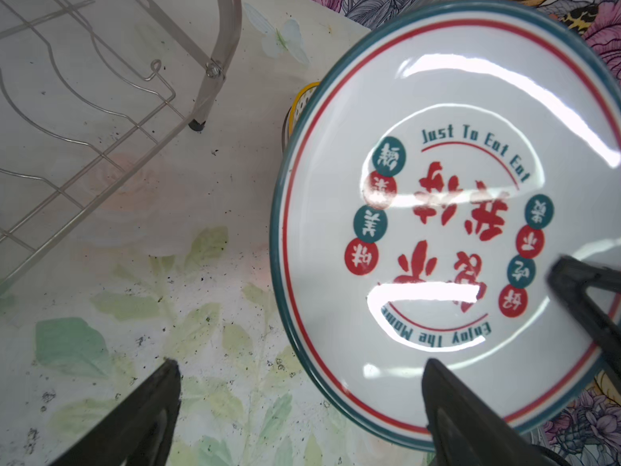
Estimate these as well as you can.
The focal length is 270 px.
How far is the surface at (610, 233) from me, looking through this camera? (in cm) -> About 15.3 centimetres
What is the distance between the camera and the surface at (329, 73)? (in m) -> About 0.114 metres
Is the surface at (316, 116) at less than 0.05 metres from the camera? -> Nope
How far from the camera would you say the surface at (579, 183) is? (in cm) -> About 14.9 centimetres
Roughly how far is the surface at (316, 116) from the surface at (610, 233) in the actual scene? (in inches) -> About 6.9 inches
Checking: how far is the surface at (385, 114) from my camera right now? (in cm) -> About 12.6 centimetres
